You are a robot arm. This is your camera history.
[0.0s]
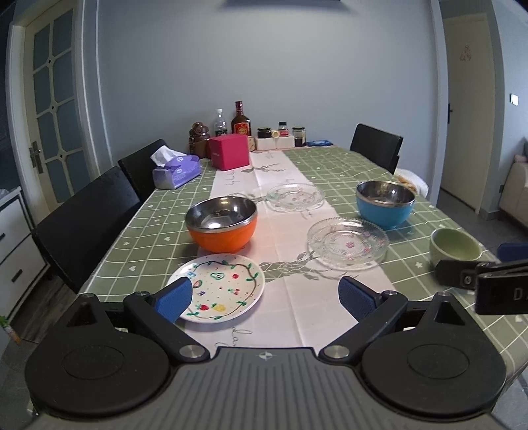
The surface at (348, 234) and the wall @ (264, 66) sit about 41.2 in from each other.
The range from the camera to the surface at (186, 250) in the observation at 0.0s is 18.1 in.
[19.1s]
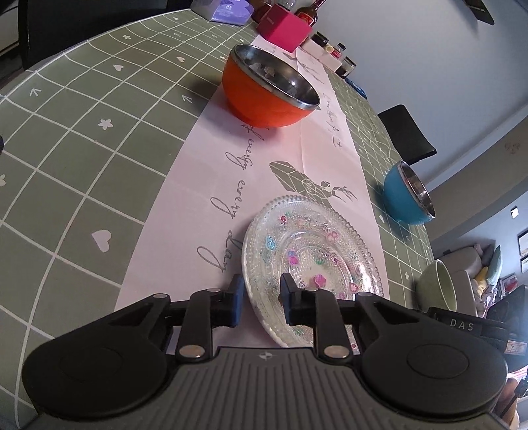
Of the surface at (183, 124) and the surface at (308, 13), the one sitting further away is the surface at (308, 13).
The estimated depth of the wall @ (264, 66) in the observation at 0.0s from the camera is 43.2 in.
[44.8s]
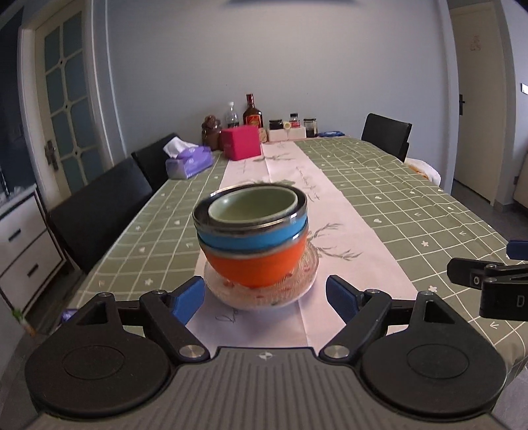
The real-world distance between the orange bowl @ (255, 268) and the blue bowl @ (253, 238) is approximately 1.5 in.
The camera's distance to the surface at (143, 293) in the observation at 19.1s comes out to 5.4 in.
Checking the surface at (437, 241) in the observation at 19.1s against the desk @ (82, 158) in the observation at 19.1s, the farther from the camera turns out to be the surface at (437, 241) in the observation at 19.1s.
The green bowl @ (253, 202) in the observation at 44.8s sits 12.1 in from the camera.
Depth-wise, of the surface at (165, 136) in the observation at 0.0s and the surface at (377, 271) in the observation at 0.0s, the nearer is the surface at (377, 271) in the observation at 0.0s.
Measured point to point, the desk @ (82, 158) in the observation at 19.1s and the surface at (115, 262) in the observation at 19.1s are 3.5 in apart.
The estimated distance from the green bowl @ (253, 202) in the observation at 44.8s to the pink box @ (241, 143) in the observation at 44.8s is 26.5 in.
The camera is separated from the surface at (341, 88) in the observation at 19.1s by 32.3 in.
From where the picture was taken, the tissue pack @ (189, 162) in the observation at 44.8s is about 31.8 in away.
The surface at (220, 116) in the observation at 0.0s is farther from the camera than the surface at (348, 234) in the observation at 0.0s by 26.8 in.
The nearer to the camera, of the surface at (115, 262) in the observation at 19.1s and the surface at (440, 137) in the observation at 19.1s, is the surface at (115, 262) in the observation at 19.1s.
